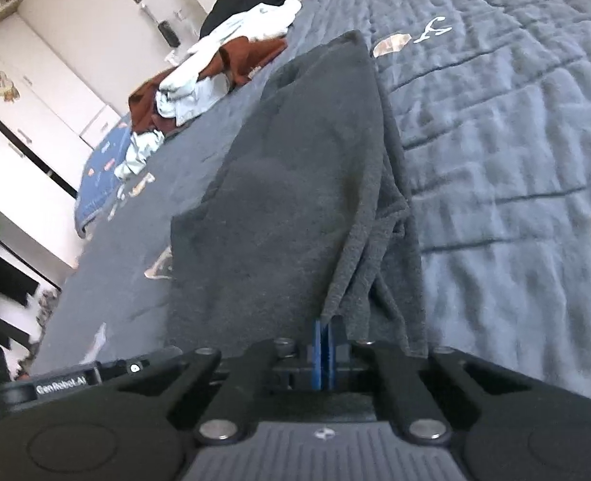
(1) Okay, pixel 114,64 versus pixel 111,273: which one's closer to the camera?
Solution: Pixel 111,273.
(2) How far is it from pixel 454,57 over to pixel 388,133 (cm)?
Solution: 13.3 centimeters.
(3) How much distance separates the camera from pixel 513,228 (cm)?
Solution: 16.9 centimeters.
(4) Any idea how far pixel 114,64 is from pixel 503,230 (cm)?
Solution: 228.7 centimeters.
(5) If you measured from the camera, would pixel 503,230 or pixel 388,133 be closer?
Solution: Pixel 503,230.
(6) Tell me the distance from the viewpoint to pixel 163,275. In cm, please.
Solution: 37.8 centimeters.
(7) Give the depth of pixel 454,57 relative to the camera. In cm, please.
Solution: 30.1 centimeters.
